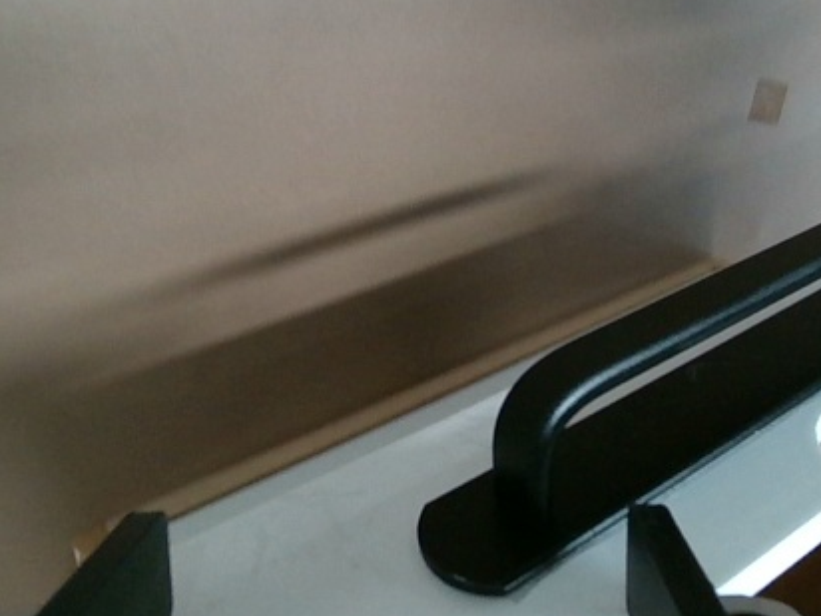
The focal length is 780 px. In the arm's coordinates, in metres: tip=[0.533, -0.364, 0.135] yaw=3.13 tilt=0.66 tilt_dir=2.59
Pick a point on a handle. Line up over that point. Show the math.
Handle: at (582, 371)
Going straight down, the gripper lands at: (195, 278)
Offset right in the image ~ 0.052 m
Offset up in the image ~ 0.018 m (measured parallel to the ground, though from here the point appears below the landing spot)
Image right, in the arm's axes = (cos(yaw), sin(yaw)) = (cos(3.13), sin(3.13)) = (-1.000, 0.012)
Image up, in the arm's axes = (-sin(yaw), cos(yaw)) = (-0.012, -1.000)
Move = offset right * image right + offset up * image up = 0.052 * (-1.000, 0.012) + 0.018 * (-0.012, -1.000) = (-0.052, -0.017) m
New position = tip + move = (0.533, -0.364) + (-0.052, -0.017) = (0.481, -0.381) m
Length of the move = sqrt((-0.052)**2 + (-0.017)**2) = 0.055 m
Lined up already (within 0.02 m)? 0.055 >= 0.02, so no
